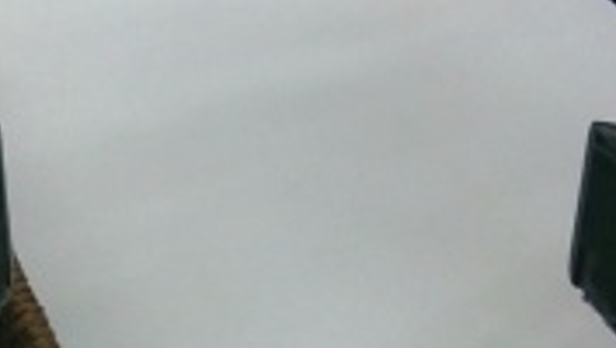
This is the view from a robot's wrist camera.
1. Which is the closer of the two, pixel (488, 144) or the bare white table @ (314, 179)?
The bare white table @ (314, 179) sits closer.
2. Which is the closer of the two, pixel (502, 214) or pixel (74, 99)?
Pixel (74, 99) sits closer.
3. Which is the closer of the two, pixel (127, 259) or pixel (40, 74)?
Pixel (127, 259) sits closer.
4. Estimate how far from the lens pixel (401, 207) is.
Pixel (401, 207) sits about 0.410 m away.
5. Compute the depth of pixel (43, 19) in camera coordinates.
The camera is 0.405 m from pixel (43, 19).
